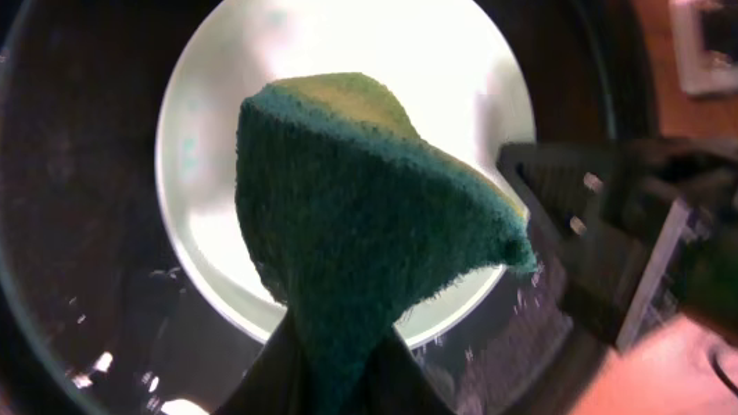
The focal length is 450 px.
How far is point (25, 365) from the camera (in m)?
0.185
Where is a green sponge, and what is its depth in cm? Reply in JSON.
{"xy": [373, 217], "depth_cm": 7.1}
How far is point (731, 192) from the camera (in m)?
0.153
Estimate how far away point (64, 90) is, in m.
0.185
